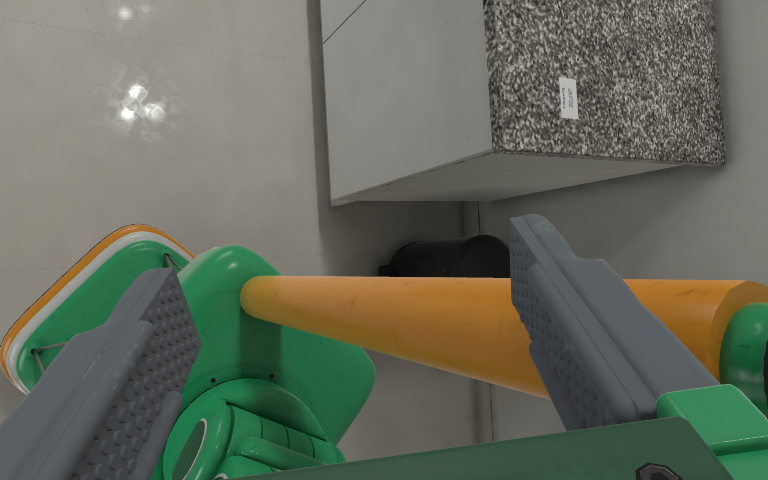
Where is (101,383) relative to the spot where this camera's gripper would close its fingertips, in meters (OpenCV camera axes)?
(-0.046, 0.016, -0.049)

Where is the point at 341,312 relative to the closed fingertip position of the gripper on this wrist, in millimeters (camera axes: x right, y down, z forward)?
(-19, 38, 210)

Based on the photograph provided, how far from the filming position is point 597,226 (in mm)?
1388

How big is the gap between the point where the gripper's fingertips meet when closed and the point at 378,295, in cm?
17.4

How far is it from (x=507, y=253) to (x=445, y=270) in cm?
20.8

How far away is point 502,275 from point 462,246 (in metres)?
0.143

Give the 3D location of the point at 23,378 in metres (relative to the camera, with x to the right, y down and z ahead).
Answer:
(-0.685, 0.263, 0.985)

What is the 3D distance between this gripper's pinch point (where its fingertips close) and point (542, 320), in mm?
56

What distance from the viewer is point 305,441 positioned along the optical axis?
53.6 centimetres

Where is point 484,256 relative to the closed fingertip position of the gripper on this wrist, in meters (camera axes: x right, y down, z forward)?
(0.287, 0.033, 1.274)

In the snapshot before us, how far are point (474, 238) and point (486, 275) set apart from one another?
10.8 centimetres

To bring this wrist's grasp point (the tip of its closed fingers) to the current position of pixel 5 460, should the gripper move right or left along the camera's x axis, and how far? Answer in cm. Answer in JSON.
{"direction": "left", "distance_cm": 5.2}

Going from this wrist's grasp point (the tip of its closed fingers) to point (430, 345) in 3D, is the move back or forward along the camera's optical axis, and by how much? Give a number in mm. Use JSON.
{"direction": "forward", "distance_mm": 115}

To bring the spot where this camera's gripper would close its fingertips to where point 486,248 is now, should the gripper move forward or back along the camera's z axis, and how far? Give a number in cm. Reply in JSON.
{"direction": "forward", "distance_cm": 128.5}

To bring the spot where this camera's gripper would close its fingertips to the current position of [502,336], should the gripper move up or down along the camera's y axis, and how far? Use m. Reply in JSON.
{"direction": "down", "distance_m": 0.028}

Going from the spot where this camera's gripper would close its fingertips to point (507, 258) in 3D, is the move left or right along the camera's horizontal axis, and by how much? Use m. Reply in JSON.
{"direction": "right", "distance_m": 0.361}

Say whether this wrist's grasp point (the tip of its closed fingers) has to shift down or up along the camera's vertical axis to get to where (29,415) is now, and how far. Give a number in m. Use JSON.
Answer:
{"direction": "down", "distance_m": 0.020}

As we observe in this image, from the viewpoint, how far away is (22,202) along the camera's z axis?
124.4cm

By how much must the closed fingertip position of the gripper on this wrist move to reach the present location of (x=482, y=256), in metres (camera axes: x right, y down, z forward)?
(0.281, 0.033, 1.271)

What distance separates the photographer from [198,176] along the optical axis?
144.3 cm
